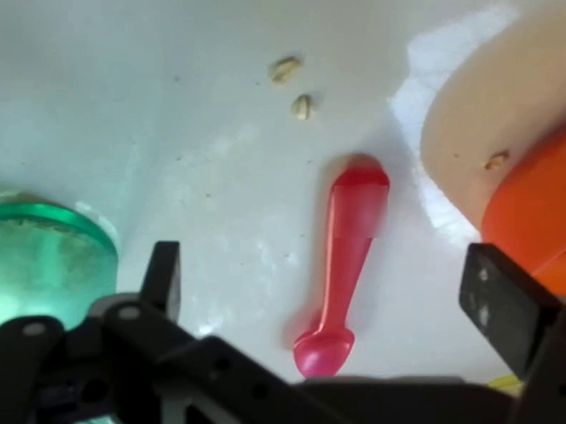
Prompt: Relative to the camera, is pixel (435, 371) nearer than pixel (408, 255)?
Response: no

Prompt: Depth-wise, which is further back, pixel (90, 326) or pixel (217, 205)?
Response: pixel (217, 205)

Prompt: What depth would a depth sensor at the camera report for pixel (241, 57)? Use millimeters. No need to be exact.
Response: 160

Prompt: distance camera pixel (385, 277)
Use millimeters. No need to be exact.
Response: 260

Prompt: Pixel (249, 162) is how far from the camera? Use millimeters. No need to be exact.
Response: 192

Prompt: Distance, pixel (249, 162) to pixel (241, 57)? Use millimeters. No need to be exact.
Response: 44

